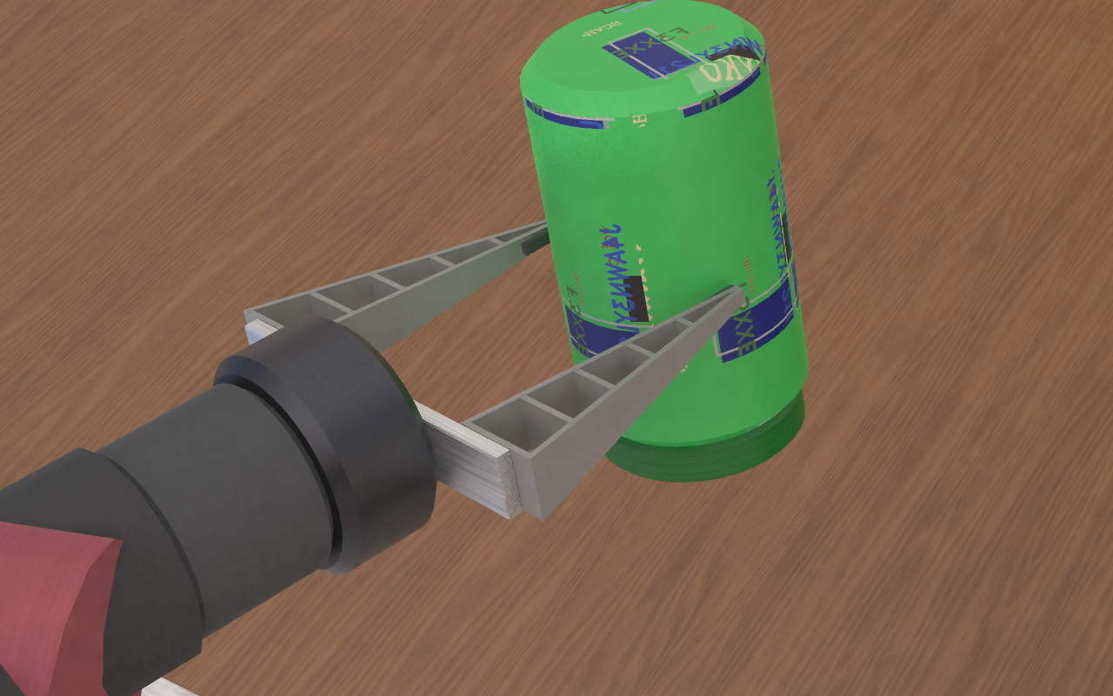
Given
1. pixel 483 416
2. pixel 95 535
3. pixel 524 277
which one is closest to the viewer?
pixel 95 535

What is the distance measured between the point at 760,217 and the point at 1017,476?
4.433 ft

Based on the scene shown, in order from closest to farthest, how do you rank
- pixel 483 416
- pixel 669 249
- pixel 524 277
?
1. pixel 483 416
2. pixel 669 249
3. pixel 524 277

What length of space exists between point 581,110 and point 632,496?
132.2 cm

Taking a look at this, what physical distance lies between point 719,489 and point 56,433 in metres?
0.566

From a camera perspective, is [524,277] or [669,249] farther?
[524,277]

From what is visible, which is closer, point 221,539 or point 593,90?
point 221,539

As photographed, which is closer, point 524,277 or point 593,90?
point 593,90

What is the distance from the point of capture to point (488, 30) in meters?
2.559

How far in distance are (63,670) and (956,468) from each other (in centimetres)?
153.1

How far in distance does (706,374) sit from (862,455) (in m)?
1.323

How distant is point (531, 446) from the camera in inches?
30.05

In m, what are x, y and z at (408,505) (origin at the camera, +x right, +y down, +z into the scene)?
(-0.045, 0.047, 0.750)

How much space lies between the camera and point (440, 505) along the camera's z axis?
2.074 metres

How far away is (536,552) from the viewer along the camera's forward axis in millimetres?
2039

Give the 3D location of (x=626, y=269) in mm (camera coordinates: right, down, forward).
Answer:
(23, -25, 804)

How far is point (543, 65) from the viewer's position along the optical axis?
2.632 feet

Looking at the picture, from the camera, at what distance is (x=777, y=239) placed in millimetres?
820

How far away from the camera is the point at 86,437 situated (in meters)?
2.125

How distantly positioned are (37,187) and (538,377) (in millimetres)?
537

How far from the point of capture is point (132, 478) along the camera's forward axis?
2.339ft

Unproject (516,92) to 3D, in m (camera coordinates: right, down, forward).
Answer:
(-0.040, -0.254, 2.483)

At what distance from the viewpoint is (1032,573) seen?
2.031m
